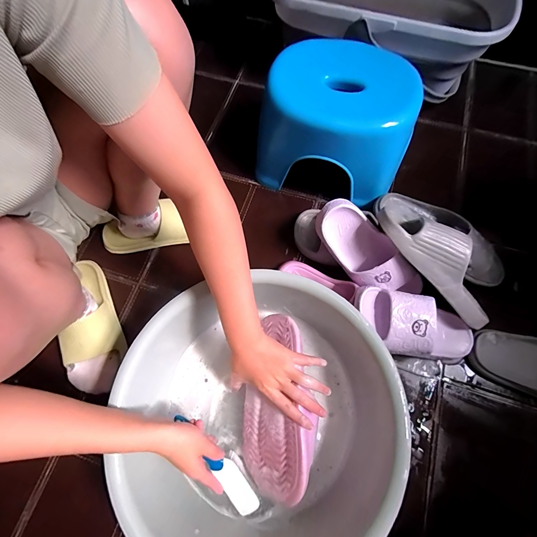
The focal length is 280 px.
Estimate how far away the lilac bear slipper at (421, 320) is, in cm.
47.1
